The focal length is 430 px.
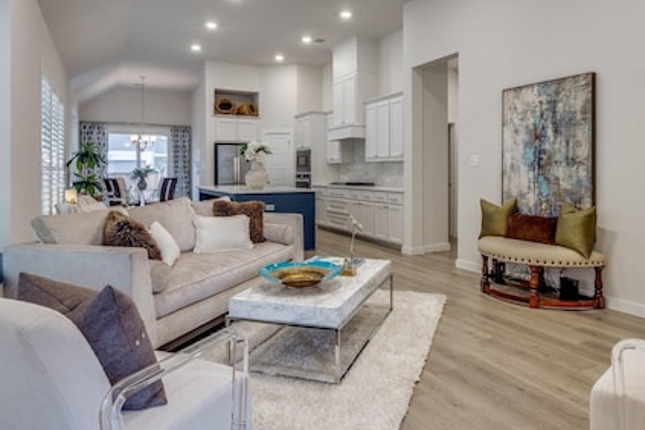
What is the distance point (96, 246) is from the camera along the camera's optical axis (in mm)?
2720

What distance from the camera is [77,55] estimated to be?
6.75 m

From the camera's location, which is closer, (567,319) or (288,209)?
(567,319)

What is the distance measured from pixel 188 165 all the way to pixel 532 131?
9958mm

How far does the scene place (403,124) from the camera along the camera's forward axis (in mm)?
5953

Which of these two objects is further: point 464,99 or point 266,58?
point 266,58

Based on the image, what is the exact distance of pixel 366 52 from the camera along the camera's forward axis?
7.13 meters

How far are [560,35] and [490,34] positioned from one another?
832 millimetres

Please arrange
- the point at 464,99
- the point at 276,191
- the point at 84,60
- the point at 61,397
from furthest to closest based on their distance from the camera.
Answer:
the point at 84,60, the point at 276,191, the point at 464,99, the point at 61,397

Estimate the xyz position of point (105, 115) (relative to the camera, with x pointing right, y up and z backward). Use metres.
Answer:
(-5.56, 2.63, -11.24)

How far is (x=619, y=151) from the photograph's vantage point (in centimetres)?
331

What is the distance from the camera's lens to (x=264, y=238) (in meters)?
4.04

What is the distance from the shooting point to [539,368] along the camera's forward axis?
251cm

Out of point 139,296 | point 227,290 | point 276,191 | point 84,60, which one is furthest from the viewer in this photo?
point 84,60

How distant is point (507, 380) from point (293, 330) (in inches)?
55.7

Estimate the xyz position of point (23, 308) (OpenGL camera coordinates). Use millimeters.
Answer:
(-683, -209, -1054)

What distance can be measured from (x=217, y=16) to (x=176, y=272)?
4.66 m

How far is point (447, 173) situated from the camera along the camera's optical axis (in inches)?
236

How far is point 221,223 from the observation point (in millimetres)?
3707

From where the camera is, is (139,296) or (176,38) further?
(176,38)

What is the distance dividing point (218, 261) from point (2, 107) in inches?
64.2

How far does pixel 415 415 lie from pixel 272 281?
1.05 m

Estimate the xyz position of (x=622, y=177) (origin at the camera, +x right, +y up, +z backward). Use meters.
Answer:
(2.45, 0.31, -3.31)
